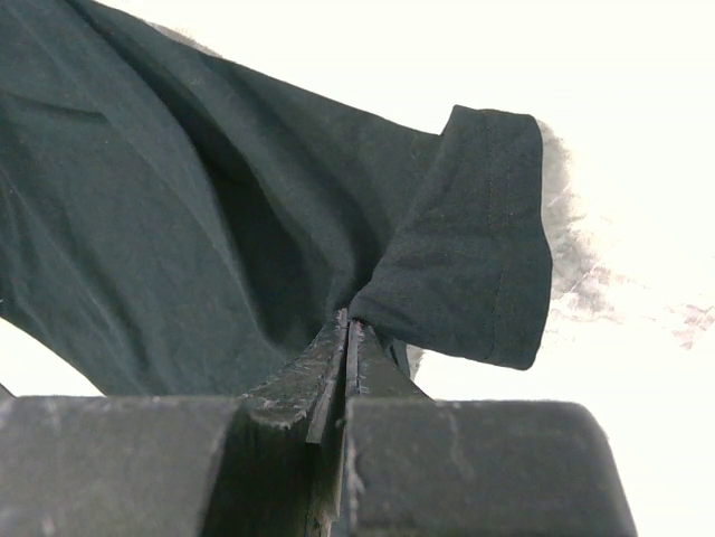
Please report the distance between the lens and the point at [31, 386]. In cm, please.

44.8 cm

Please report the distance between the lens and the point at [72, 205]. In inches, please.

13.0 in

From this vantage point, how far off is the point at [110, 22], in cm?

25.9 cm

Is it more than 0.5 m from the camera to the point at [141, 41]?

no

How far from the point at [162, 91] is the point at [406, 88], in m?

0.144 m

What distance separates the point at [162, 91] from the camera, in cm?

25.1 cm

